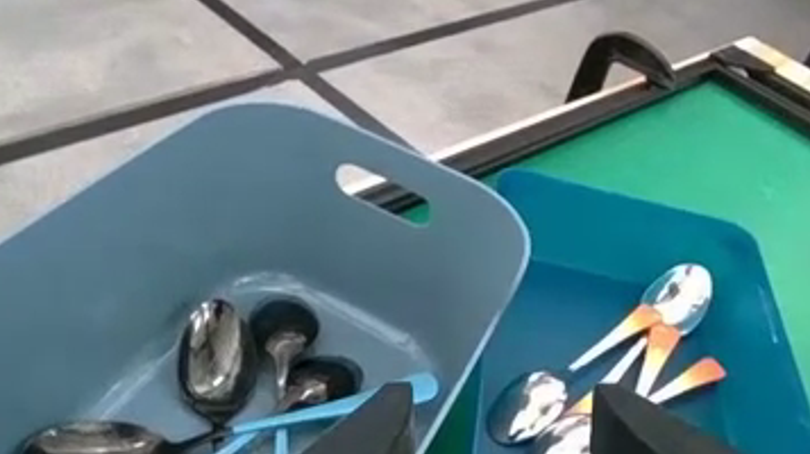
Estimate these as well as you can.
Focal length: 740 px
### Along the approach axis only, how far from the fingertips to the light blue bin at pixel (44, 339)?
0.198m in the pointing direction.

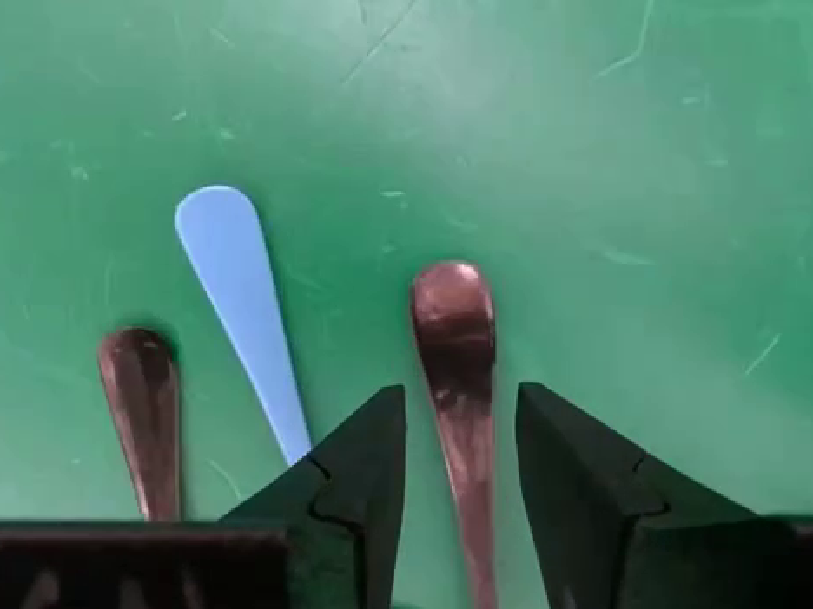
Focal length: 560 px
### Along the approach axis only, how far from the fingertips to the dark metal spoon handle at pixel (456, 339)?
0.037m in the pointing direction.

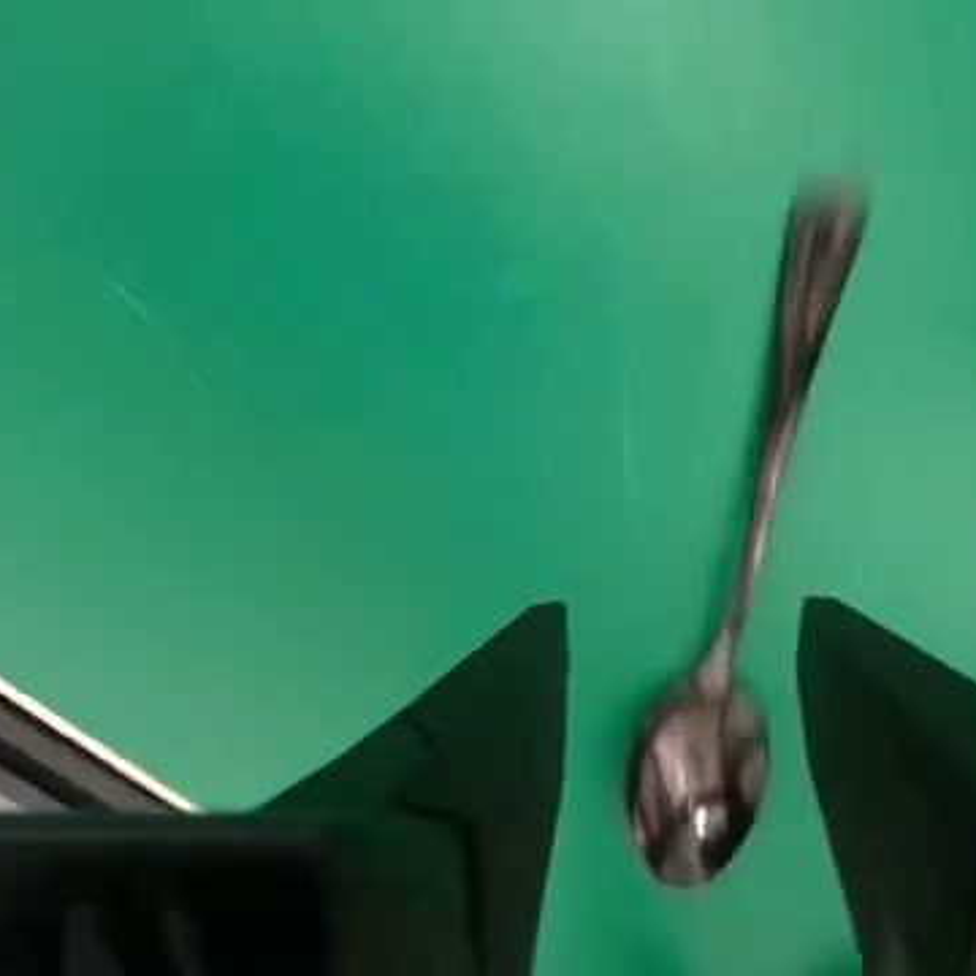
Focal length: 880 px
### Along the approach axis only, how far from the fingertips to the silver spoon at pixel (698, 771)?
0.104m in the pointing direction.

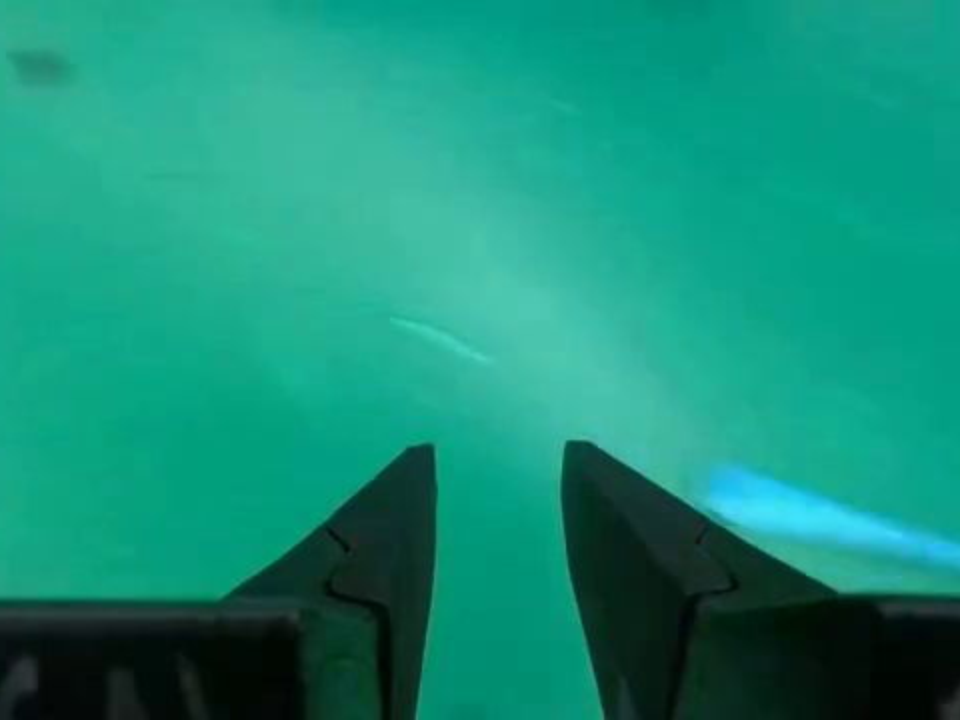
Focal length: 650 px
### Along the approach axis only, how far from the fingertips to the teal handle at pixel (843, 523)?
0.086m in the pointing direction.

